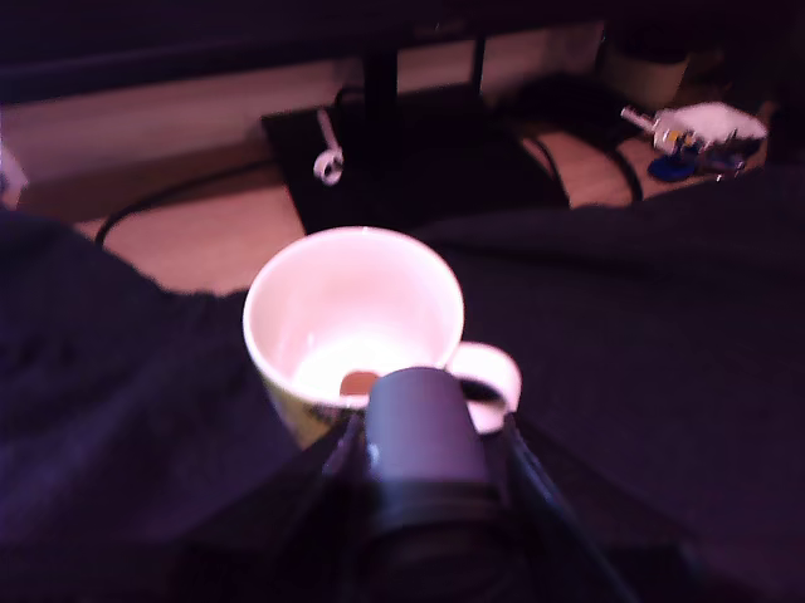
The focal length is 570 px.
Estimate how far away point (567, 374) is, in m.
0.281
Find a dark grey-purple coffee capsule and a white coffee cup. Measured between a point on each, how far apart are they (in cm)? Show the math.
Dark grey-purple coffee capsule: at (424, 421), depth ~ 10.7 cm
White coffee cup: at (341, 295), depth ~ 25.4 cm
Offset across the image ~ 4.2 cm
Depth offset = 25.4 - 10.7 = 14.7 cm
Distance = sqrt(offset across the image**2 + depth offset**2) = sqrt(4.2**2 + 14.7**2) = 15.3 cm
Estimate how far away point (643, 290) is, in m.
0.312
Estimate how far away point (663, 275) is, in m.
0.311
